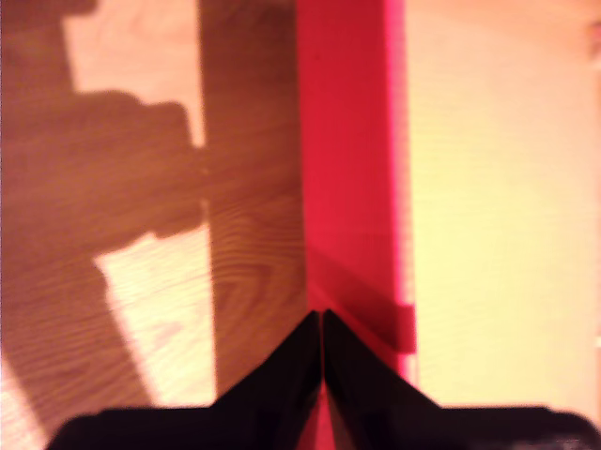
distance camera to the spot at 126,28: 25 centimetres
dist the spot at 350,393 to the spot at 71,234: 21 centimetres
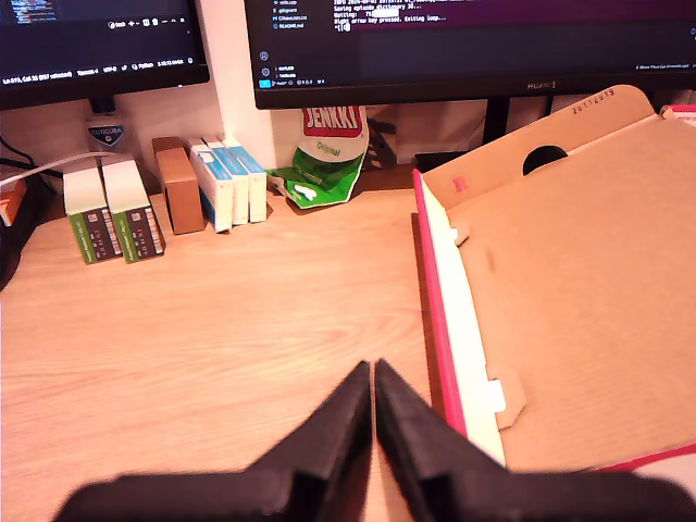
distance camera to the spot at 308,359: 32 centimetres
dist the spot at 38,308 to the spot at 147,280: 8 centimetres
